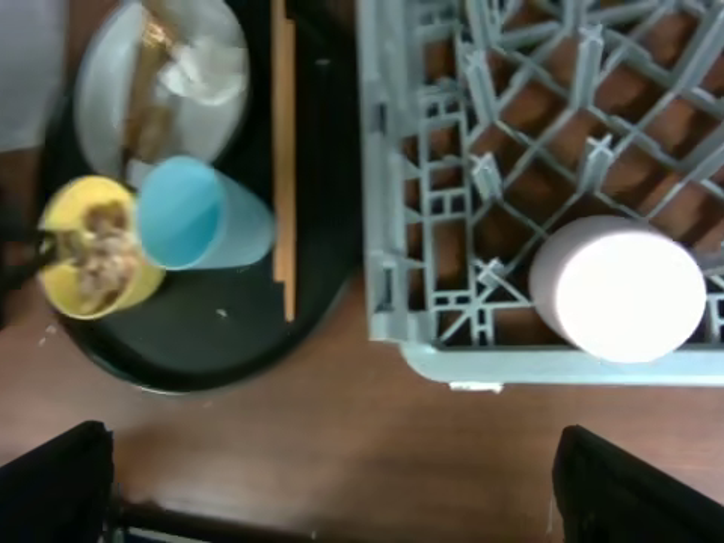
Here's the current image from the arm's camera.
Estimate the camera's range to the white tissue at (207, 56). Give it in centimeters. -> It's about 38.0cm away.
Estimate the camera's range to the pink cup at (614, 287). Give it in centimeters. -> It's about 21.1cm away.
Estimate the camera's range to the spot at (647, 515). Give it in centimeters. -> It's about 7.0cm away.
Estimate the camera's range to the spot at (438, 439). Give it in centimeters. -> It's about 33.9cm away.
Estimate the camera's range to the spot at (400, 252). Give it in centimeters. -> It's about 27.9cm away.
